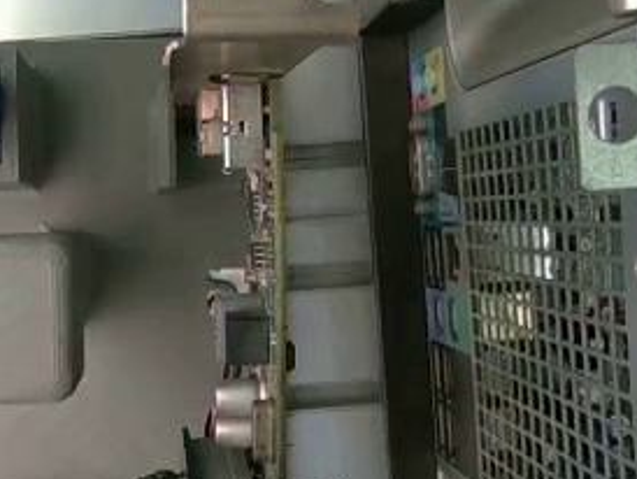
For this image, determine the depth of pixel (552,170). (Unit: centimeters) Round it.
20 cm.
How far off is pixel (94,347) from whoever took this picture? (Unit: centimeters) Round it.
29 cm.
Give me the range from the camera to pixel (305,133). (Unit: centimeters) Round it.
31 cm.
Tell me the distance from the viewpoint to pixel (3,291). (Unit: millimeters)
151 mm.
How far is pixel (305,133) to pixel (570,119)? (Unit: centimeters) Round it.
13 cm.
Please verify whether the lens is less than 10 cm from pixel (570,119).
Nope.
